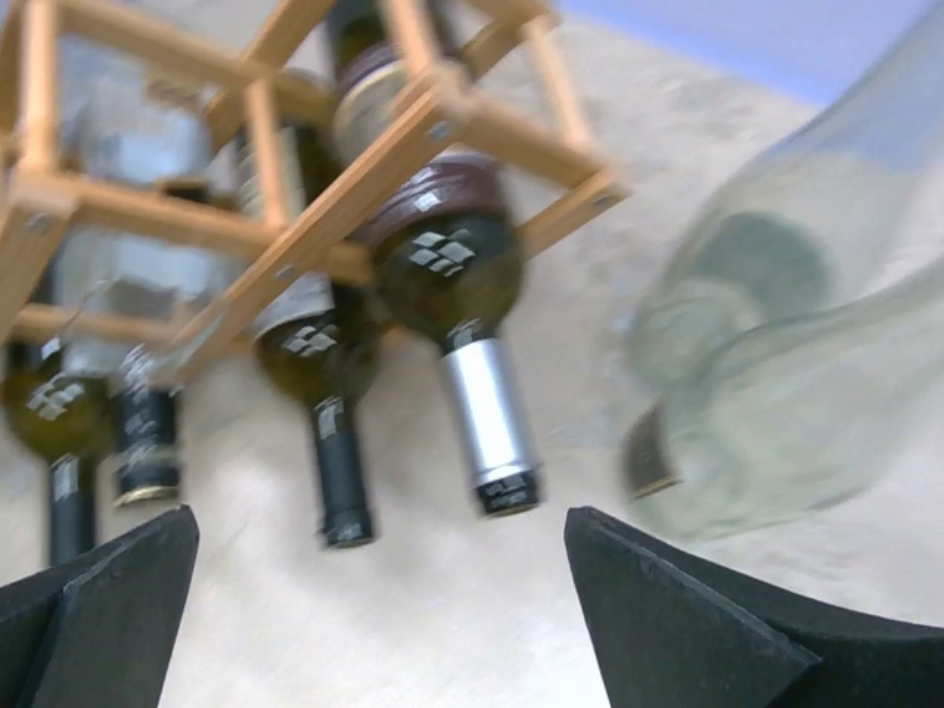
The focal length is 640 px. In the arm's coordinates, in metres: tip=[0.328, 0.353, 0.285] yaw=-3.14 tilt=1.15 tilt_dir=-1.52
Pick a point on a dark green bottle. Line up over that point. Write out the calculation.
Dark green bottle: at (316, 331)
Where the gripper would land: (431, 597)
Error right in the image ≈ -0.052 m
Error up in the image ≈ 0.127 m
Image right, in the arm's axes = (cos(yaw), sin(yaw)) = (cos(-3.14), sin(-3.14)) = (-1.000, -0.002)
Image up, in the arm's axes = (-sin(yaw), cos(yaw)) = (0.002, -1.000)
Move = error right · image right + error up · image up = -0.052 · (-1.000, -0.002) + 0.127 · (0.002, -1.000) = (0.052, -0.127) m
Goal = tip + move = (0.328, 0.353) + (0.052, -0.127) = (0.380, 0.226) m
Length of the move = √(0.052² + (-0.127)²) = 0.137 m
Lined up to begin with (within 0.02 m)? 0.137 ≥ 0.02, so no
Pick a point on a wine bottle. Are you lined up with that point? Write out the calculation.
Wine bottle: at (441, 242)
Where the gripper would land: (431, 597)
Error right in the image ≈ 0.017 m
Error up in the image ≈ 0.131 m
Image right, in the arm's axes = (cos(yaw), sin(yaw)) = (cos(-3.14), sin(-3.14)) = (-1.000, -0.002)
Image up, in the arm's axes = (-sin(yaw), cos(yaw)) = (0.002, -1.000)
Move = error right · image right + error up · image up = 0.017 · (-1.000, -0.002) + 0.131 · (0.002, -1.000) = (-0.017, -0.131) m
Goal = tip + move = (0.328, 0.353) + (-0.017, -0.131) = (0.311, 0.222) m
Length of the move = √((-0.017)² + (-0.131)²) = 0.132 m
Lined up (within 0.02 m)? 0.132 ≥ 0.02, so no
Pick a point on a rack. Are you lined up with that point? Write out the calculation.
Rack: at (21, 217)
Where the gripper would land: (431, 597)
Error right in the image ≈ -0.133 m
Error up in the image ≈ 0.115 m
Image right, in the arm's axes = (cos(yaw), sin(yaw)) = (cos(-3.14), sin(-3.14)) = (-1.000, -0.002)
Image up, in the arm's axes = (-sin(yaw), cos(yaw)) = (0.002, -1.000)
Move = error right · image right + error up · image up = -0.133 · (-1.000, -0.002) + 0.115 · (0.002, -1.000) = (0.133, -0.115) m
Goal = tip + move = (0.328, 0.353) + (0.133, -0.115) = (0.461, 0.238) m
Length of the move = √(0.133² + (-0.115)²) = 0.176 m
Lined up (within 0.02 m)? 0.176 ≥ 0.02, so no
